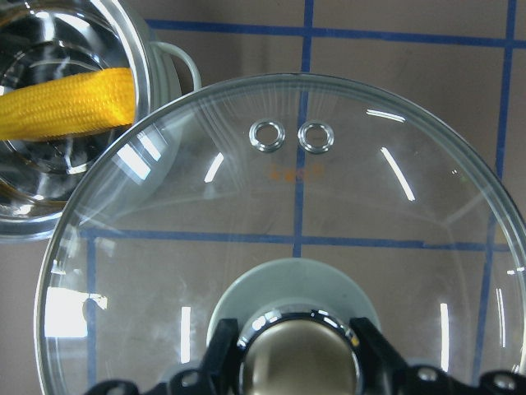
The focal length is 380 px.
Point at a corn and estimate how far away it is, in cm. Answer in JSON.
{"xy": [94, 102], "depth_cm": 34.0}
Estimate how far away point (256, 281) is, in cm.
15.2
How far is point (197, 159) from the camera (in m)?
0.209
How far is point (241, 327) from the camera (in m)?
0.147
